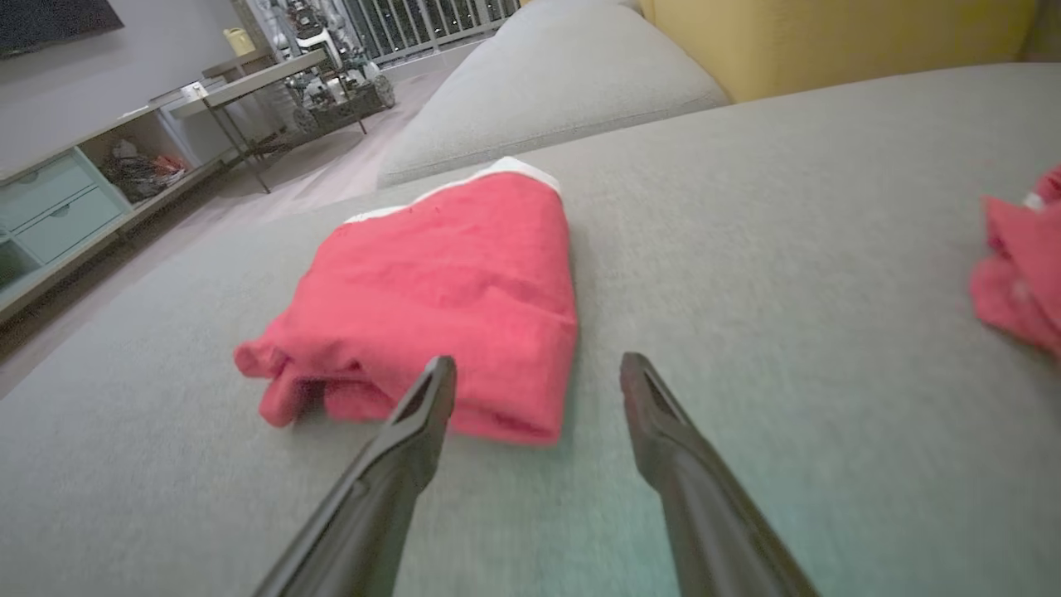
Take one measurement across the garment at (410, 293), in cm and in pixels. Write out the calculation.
True span ≈ 13.4 cm
Opposite edges: (298, 285), (575, 305)
Apparent span = √((575 − 298)² + (305 − 285)²) = 278 px
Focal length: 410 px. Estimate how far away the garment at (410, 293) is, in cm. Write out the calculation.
Distance from the camera = focal length × true span / apparent span = 410 × 13.4 / 278 = 19.8 cm
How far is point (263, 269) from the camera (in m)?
0.36
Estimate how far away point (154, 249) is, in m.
1.87
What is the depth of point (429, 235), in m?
0.21
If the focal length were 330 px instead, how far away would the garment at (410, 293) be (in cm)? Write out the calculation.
Distance from the camera = focal length × true span / apparent span = 330 × 13.4 / 278 = 15.9 cm
